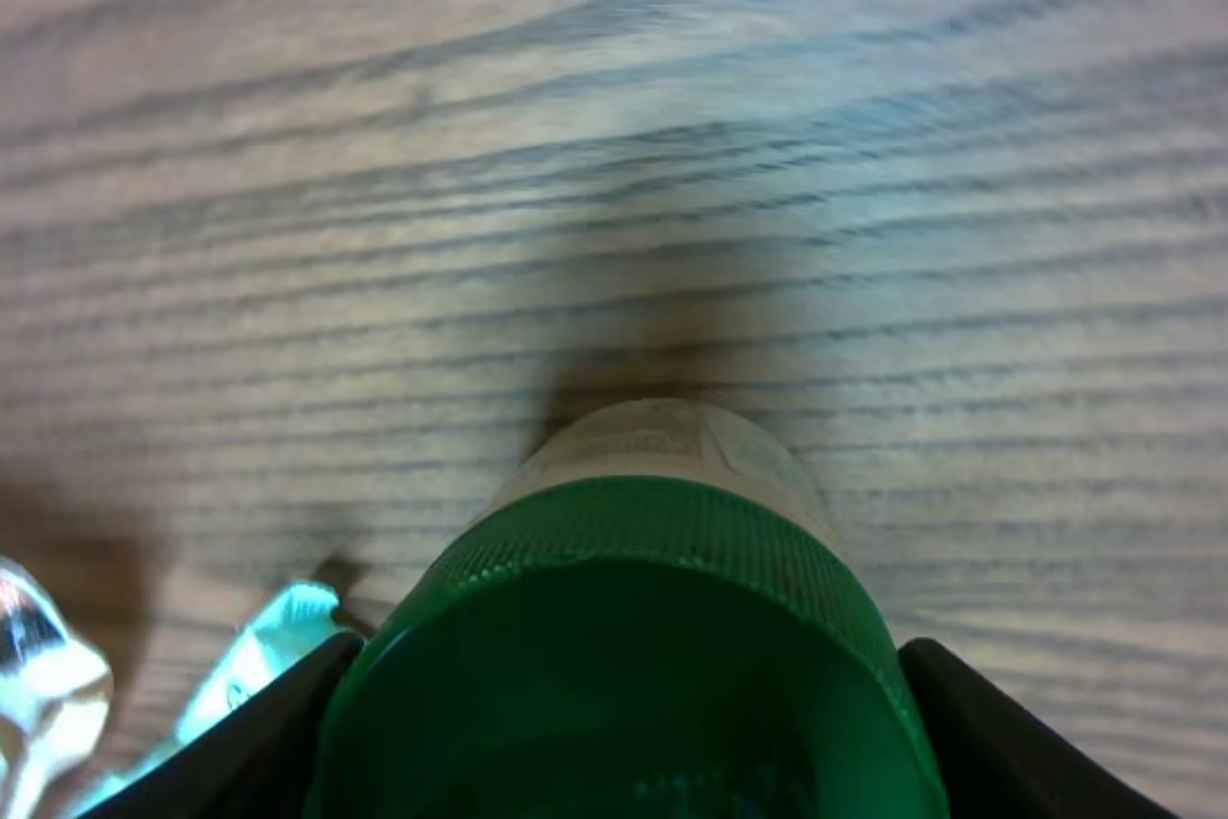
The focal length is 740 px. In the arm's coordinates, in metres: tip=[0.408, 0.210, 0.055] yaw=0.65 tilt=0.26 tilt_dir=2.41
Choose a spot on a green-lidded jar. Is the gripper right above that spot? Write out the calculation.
Green-lidded jar: pixel (626, 663)
Where the gripper would land: (651, 677)
Error right in the picture ≈ -0.001 m
Error up in the picture ≈ 0.017 m
Picture right, in the arm's axes = (cos(yaw), sin(yaw)) = (cos(0.65), sin(0.65)) = (0.796, 0.605)
Picture up, in the arm's axes = (-sin(yaw), cos(yaw)) = (-0.605, 0.796)
Move = error right × picture right + error up × picture up = -0.001 × (0.796, 0.605) + 0.017 × (-0.605, 0.796) = (-0.011, 0.013) m
Goal = tip + move = (0.408, 0.210) + (-0.011, 0.013) = (0.397, 0.223) m
Distance to move = √((-0.011)² + 0.013²) = 0.017 m
Lined up (within 0.02 m)? 0.017 < 0.02, so yes
